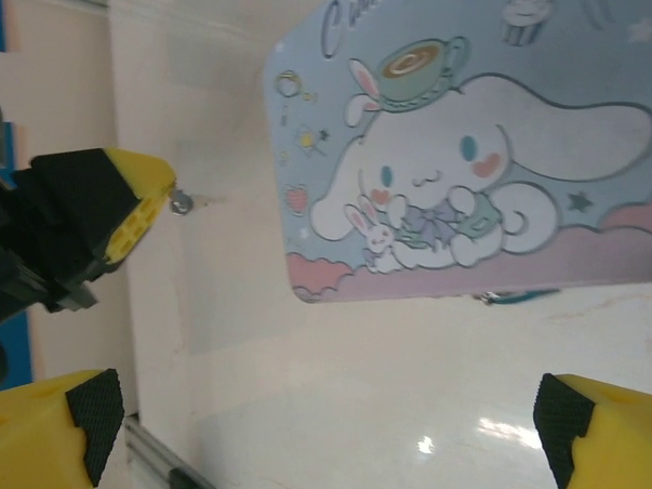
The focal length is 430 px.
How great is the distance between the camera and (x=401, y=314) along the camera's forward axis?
0.255m

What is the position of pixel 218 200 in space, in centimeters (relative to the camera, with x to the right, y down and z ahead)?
(-10.6, -4.4, 42.1)

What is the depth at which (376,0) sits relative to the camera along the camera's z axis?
0.157 m

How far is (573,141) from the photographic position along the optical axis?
111 mm

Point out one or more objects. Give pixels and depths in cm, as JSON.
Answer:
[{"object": "key", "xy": [180, 202], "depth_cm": 49.3}]

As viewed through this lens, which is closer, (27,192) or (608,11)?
(608,11)

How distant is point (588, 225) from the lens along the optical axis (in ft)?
0.362

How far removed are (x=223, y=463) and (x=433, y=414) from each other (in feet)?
0.998

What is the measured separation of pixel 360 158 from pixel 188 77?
361 mm

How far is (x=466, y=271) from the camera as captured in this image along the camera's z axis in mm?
138

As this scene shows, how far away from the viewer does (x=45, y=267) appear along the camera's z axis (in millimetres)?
207

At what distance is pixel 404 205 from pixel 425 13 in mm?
65

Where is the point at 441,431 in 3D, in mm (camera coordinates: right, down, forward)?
(65, 105, 239)

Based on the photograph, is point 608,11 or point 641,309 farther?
point 641,309

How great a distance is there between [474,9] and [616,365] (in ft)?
0.485

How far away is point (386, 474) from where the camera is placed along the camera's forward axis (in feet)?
0.896

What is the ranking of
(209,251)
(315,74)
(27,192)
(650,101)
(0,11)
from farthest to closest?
1. (0,11)
2. (209,251)
3. (27,192)
4. (315,74)
5. (650,101)

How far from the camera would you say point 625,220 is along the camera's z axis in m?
0.104
